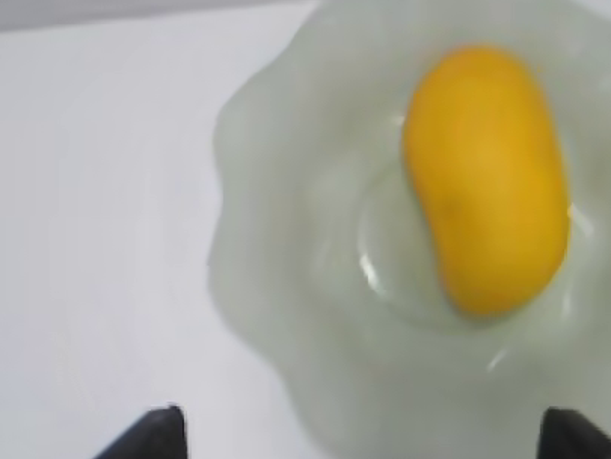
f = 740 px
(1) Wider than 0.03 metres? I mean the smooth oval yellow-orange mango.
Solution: yes
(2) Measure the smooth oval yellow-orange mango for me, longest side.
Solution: 0.107 metres
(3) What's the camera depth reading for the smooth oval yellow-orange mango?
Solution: 0.294 metres
